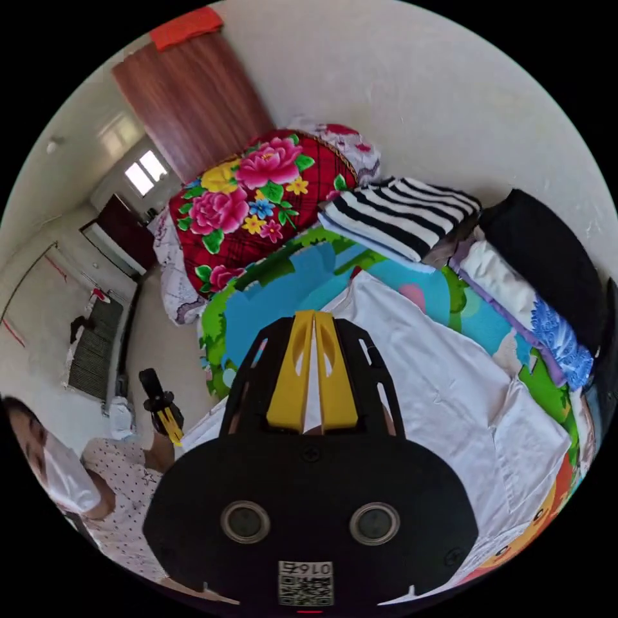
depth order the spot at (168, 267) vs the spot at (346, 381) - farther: spot at (168, 267)
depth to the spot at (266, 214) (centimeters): 53.8
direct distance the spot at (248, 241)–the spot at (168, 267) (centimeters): 33.8
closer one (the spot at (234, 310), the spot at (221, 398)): spot at (221, 398)
